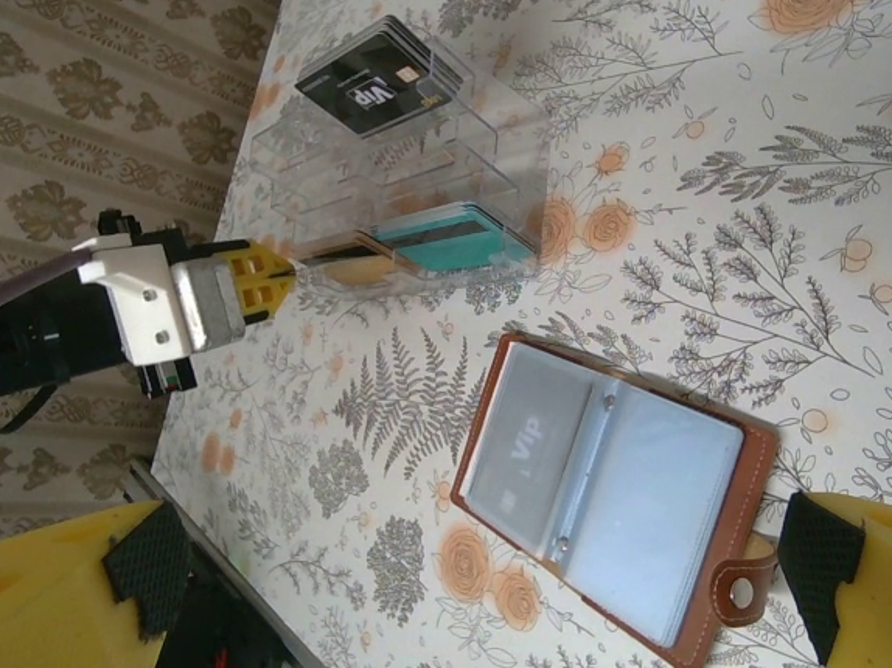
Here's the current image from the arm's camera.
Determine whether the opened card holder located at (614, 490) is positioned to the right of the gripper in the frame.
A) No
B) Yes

B

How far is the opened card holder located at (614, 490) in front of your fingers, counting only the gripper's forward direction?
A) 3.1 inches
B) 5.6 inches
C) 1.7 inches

B

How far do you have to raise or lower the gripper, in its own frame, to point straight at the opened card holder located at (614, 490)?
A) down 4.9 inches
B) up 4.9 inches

A

